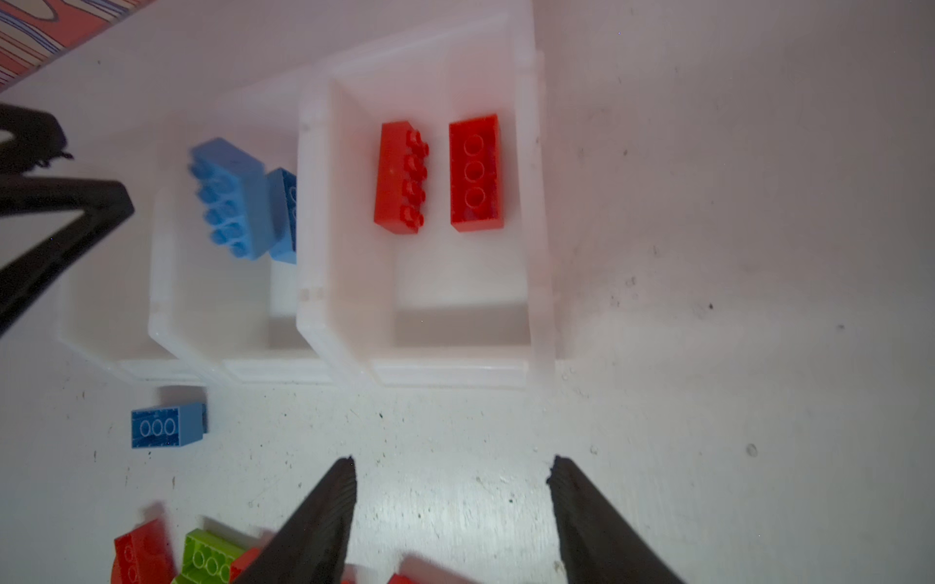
### Which way across the photo must the blue lego at (163,424) be dragged so that it reaches the red lego at (404,151)? Answer right or left.
right

### To avoid the blue brick at (280,179), does the gripper need to move down or up in the image?
down

### i'm wondering: would 290mm forward take the fingertips past the blue brick at (280,179)? (Y/N)
Y

### What's the sideways direction that gets the gripper clear of the blue brick at (280,179)?
right

### Gripper should approach the red lego at (404,151). Up or down in the image?
up

